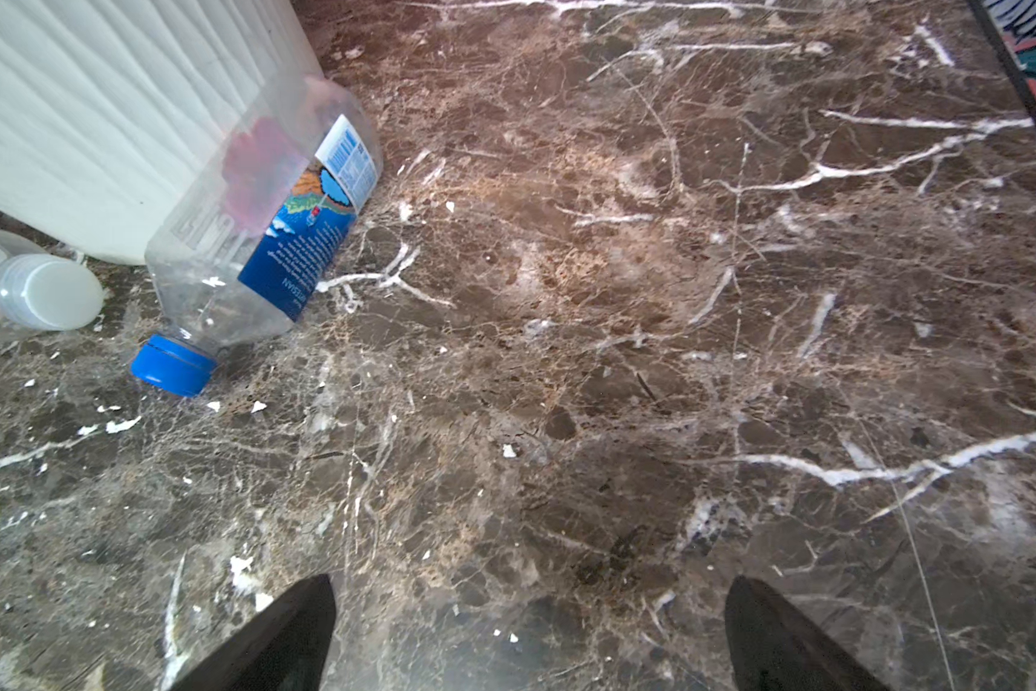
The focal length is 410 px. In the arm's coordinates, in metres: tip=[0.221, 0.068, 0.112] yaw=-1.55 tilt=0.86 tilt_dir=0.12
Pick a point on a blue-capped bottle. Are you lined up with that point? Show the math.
Blue-capped bottle: pixel (238, 254)
Where the gripper would land if it went straight down: (549, 573)
Error right in the picture ~ -0.146 m
Error up in the picture ~ 0.138 m
Picture right, in the arm's axes = (cos(yaw), sin(yaw)) = (cos(-1.55), sin(-1.55)) = (0.021, -1.000)
Picture up, in the arm's axes = (-sin(yaw), cos(yaw)) = (1.000, 0.021)
Move = error right * picture right + error up * picture up = -0.146 * (0.021, -1.000) + 0.138 * (1.000, 0.021) = (0.135, 0.149) m
Target = tip + move = (0.221, 0.068) + (0.135, 0.149) = (0.356, 0.217) m
Length of the move = sqrt(0.135**2 + 0.149**2) = 0.201 m
Lined up (within 0.02 m)? 0.201 >= 0.02, so no
